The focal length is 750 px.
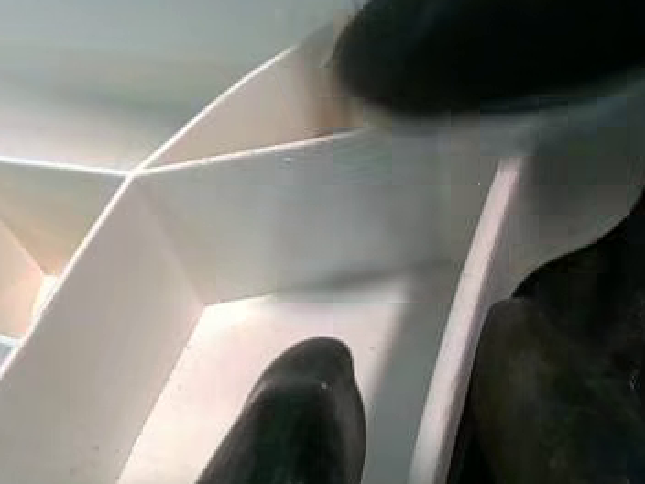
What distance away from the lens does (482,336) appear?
9.0 centimetres

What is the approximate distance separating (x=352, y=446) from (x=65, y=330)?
0.058 metres

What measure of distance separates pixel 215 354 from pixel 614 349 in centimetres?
7.2

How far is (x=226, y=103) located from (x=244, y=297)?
0.038 metres

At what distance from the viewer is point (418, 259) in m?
0.138

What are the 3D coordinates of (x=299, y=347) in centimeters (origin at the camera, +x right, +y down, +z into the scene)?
(-0.3, 1.3, 9.1)

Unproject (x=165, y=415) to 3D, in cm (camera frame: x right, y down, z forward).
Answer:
(-2.8, 3.1, 13.4)

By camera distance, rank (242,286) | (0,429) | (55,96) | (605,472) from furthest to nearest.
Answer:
(55,96), (242,286), (0,429), (605,472)

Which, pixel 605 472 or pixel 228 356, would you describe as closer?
pixel 605 472

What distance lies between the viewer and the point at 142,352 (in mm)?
134

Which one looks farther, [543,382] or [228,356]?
[228,356]

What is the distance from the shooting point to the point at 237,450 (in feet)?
0.231

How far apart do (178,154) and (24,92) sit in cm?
9.5

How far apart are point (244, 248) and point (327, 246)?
0.051 ft

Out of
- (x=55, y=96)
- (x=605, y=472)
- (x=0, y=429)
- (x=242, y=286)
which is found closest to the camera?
(x=605, y=472)

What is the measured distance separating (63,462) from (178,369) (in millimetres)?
31

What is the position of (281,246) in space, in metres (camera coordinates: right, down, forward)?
(-0.008, 0.001, 0.138)

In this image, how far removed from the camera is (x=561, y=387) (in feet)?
0.240

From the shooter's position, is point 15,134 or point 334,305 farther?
point 15,134

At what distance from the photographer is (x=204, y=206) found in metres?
0.133

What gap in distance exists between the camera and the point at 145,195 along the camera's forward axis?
13.1 centimetres

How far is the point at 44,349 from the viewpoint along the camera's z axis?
4.43 inches

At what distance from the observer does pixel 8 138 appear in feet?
0.663
